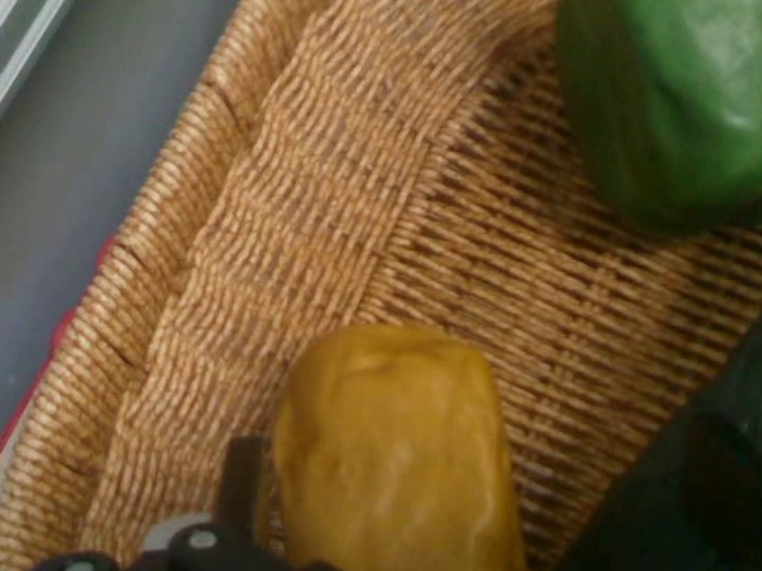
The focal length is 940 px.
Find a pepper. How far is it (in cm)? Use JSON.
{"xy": [388, 435], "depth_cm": 22.0}
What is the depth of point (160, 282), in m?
0.241
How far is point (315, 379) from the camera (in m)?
0.234
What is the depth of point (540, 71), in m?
0.290
